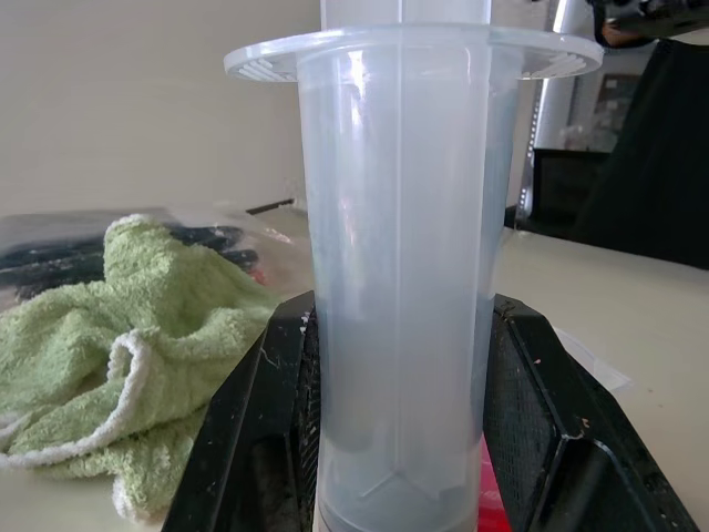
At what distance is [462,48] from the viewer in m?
0.062

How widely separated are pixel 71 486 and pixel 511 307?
277mm

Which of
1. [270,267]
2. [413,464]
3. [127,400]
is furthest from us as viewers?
[270,267]

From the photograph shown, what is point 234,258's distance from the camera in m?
0.451

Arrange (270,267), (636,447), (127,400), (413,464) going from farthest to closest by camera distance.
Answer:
(270,267) > (127,400) > (413,464) > (636,447)

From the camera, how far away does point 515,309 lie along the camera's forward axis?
0.260ft

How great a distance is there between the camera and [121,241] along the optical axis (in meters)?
0.355

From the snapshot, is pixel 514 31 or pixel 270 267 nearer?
pixel 514 31

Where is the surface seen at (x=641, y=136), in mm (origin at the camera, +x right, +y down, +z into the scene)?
(508, -234, 766)

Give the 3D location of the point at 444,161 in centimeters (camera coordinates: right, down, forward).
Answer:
(1.4, -1.6, 6.6)

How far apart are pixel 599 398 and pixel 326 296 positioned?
0.045m

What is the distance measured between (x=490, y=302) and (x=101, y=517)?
253 mm

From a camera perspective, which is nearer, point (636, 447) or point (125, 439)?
point (636, 447)

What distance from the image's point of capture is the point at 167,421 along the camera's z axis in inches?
10.22

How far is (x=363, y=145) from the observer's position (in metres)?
0.067

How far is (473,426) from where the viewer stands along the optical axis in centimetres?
8.3

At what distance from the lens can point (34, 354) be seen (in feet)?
1.053

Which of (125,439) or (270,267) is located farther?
(270,267)

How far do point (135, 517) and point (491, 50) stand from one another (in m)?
0.263

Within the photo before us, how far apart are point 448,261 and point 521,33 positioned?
35 mm

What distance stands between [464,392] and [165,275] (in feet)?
0.996

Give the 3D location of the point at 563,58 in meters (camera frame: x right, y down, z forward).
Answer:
(0.035, -0.035, 0.072)

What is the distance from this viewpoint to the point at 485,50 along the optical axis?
2.49 inches
